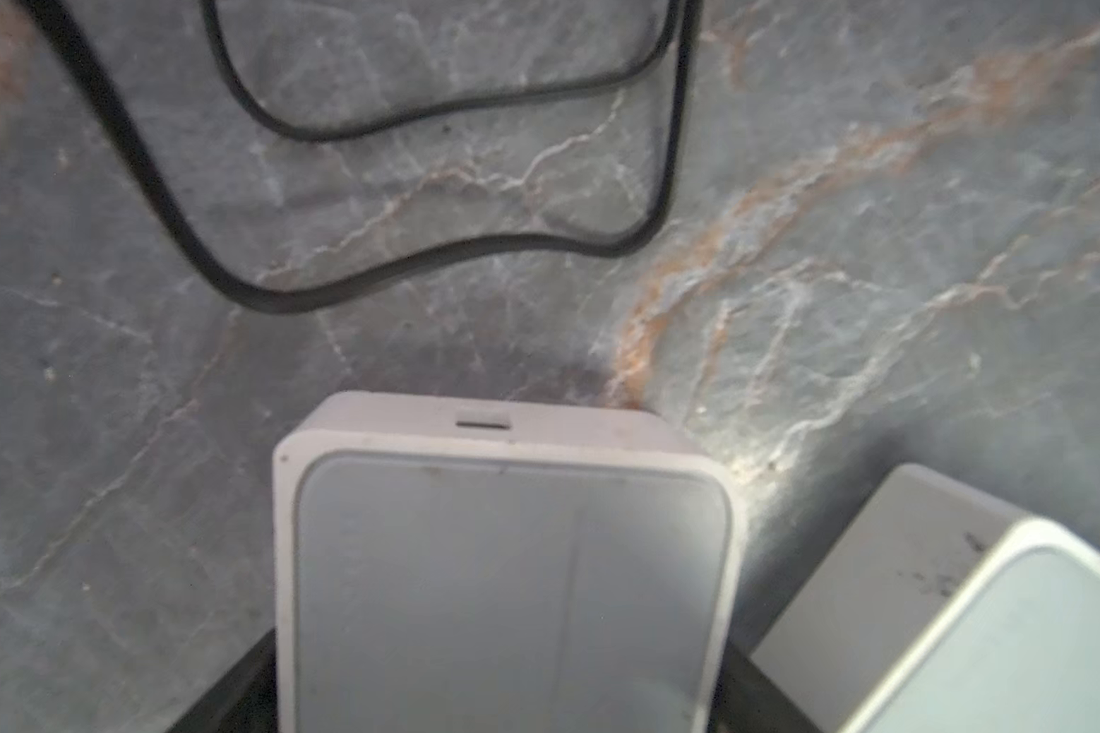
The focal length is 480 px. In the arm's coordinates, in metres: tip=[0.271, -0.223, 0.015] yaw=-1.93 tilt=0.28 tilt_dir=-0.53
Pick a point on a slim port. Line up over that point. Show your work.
Slim port: pixel (483, 422)
Where the gripper would land: (477, 641)
Gap right in the image: about 0.000 m
Gap up in the image: about 0.048 m
Image right, in the arm's axes = (cos(yaw), sin(yaw)) = (cos(-1.93), sin(-1.93)) = (-0.352, -0.936)
Image up, in the arm's axes = (-sin(yaw), cos(yaw)) = (0.936, -0.352)
Move = gap right * image right + gap up * image up = 0.000 * (-0.352, -0.936) + 0.048 * (0.936, -0.352) = (0.045, -0.017) m
Goal = tip + move = (0.271, -0.223) + (0.045, -0.017) = (0.316, -0.240) m
Length of the move = sqrt(0.045^2 + (-0.017)^2) = 0.048 m
Lined up to begin with (within 0.02 m)? 0.048 >= 0.02, so no
